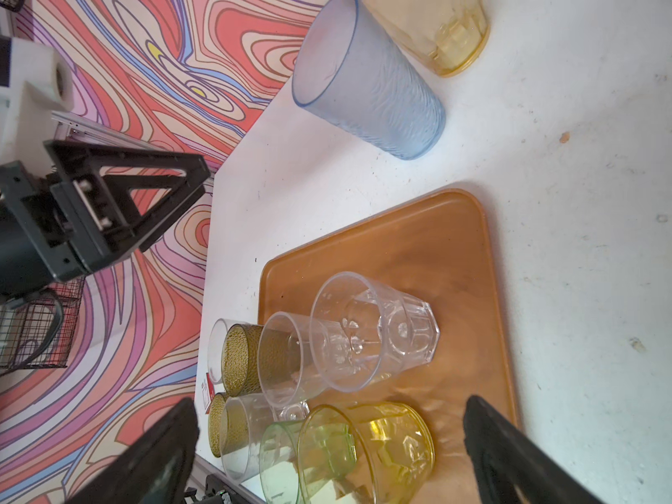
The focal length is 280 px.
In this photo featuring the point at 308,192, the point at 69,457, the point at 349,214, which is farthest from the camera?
the point at 69,457

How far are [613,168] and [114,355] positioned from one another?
89.4 centimetres

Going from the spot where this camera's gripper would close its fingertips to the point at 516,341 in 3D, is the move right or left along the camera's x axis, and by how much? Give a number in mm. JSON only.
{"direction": "right", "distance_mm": 137}

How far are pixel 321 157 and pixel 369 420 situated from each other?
0.352 m

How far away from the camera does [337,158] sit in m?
0.416

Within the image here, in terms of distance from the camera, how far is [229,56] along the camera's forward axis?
58.3 cm

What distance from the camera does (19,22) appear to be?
51.2 centimetres

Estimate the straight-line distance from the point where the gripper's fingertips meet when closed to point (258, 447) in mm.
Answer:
257

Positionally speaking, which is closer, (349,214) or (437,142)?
(437,142)

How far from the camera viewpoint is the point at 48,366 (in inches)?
21.40

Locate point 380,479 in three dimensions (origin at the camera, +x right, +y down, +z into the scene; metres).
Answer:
(0.030, 0.146, 0.195)

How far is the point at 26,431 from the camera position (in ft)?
1.751

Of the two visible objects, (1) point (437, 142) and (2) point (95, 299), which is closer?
(1) point (437, 142)

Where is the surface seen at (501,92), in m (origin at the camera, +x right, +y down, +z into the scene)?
(0.145, -0.132, 0.254)

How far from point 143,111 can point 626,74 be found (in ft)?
2.899

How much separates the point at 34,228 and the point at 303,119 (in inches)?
17.06

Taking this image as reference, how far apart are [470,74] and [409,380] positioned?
0.928ft

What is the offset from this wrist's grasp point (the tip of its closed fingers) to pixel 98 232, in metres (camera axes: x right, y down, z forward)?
(-0.129, -0.060, 0.060)

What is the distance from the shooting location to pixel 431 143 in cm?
29.0

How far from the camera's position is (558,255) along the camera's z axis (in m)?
0.204

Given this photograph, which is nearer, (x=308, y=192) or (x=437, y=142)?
(x=437, y=142)

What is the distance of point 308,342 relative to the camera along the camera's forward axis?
26.1cm

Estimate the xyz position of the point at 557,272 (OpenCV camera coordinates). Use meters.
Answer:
(0.154, 0.013, 0.203)

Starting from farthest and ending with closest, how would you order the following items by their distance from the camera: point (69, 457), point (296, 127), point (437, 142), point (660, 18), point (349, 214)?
point (69, 457), point (296, 127), point (349, 214), point (437, 142), point (660, 18)

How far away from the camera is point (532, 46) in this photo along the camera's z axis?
0.791 ft

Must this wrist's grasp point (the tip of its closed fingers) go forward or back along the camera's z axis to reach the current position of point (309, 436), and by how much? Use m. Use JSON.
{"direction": "forward", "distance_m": 0.136}

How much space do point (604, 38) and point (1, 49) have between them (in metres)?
0.393
